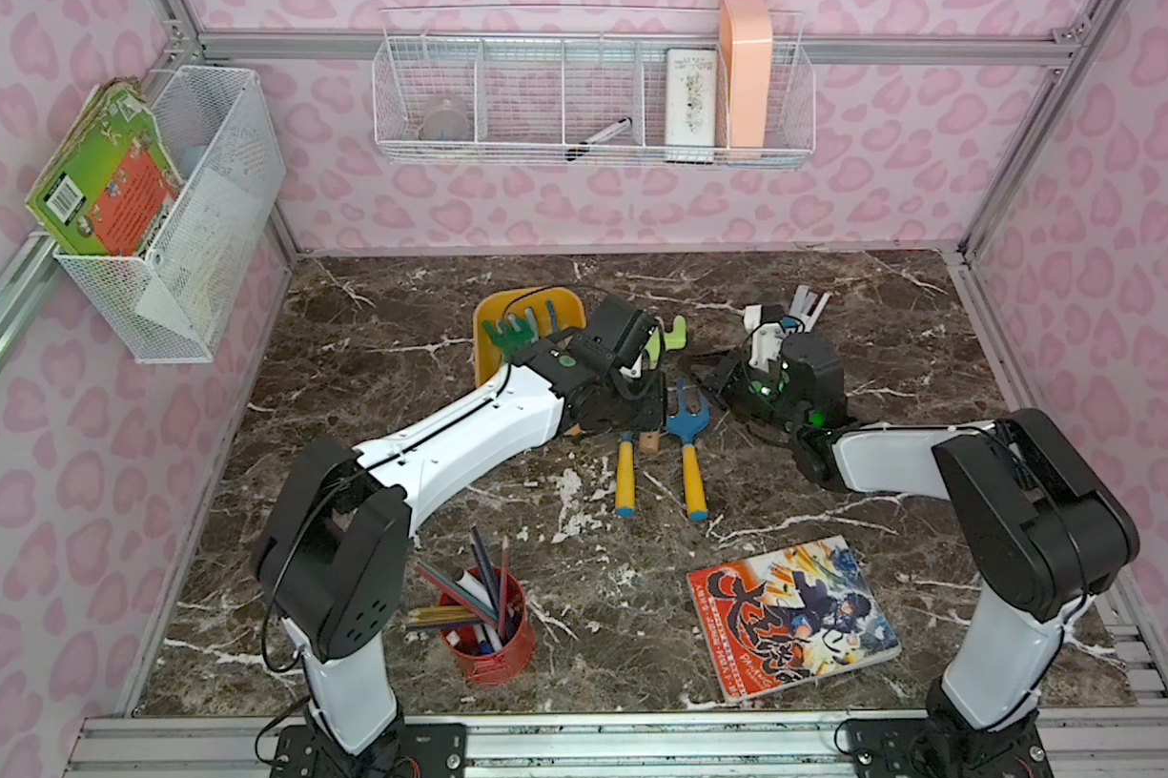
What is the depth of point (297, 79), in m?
1.033
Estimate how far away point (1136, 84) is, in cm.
91.5
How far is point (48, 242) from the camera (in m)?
0.691
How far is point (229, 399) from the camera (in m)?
1.096
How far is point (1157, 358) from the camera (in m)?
0.889
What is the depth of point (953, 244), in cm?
126.7
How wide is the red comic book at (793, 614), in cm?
13.9
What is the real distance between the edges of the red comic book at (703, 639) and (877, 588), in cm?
22.0
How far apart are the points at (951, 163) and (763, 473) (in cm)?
60.0
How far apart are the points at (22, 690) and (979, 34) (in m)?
1.362
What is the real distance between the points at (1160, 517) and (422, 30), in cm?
112.6
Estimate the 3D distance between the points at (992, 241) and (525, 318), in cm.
81.3
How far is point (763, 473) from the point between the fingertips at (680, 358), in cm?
19.8
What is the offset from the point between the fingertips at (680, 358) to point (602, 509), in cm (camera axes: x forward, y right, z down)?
-0.3, -10.3, 19.7
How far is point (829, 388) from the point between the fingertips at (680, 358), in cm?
23.0
